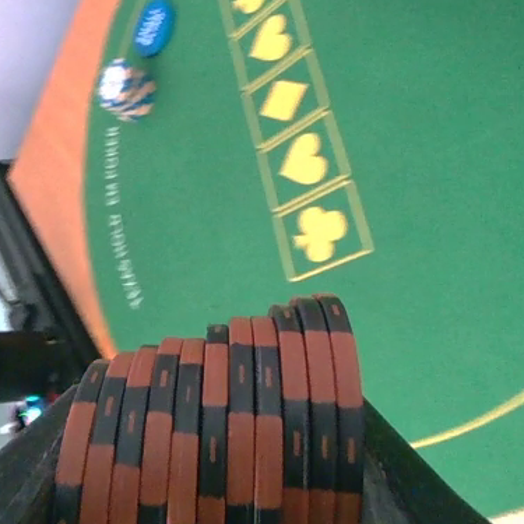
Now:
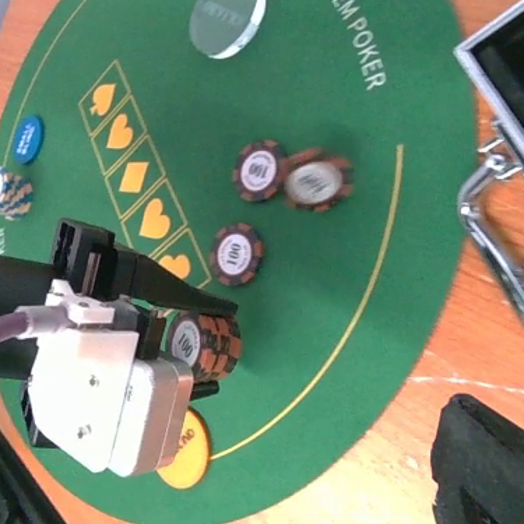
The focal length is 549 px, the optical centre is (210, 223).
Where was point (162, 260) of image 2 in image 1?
[306, 213]
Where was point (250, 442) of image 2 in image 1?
hidden
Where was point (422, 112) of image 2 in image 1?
out of view
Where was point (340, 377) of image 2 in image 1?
out of view
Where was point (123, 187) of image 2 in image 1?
[269, 111]
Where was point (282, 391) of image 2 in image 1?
[449, 411]
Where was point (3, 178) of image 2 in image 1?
[123, 73]
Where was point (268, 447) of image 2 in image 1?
hidden
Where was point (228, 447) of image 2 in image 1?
hidden
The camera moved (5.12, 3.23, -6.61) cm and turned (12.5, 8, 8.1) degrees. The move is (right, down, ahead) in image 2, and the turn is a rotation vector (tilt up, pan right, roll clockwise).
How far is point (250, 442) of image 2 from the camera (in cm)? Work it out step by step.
Match in image 1: hidden, so can't triangulate
Estimated depth ≈ 31.8 cm
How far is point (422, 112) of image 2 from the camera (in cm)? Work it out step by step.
Match in image 1: out of view, so can't triangulate
Estimated depth ≈ 28.6 cm
